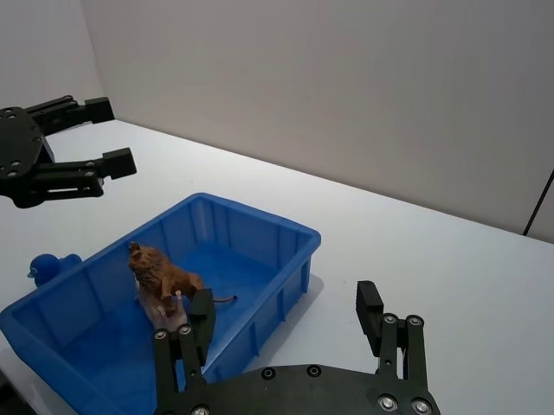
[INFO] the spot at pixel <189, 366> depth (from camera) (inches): 4.9
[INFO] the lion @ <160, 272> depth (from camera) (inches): 12.2
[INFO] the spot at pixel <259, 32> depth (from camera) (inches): 21.8
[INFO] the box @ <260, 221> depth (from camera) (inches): 15.3
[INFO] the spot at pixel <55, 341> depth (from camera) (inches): 12.3
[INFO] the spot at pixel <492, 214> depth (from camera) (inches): 18.9
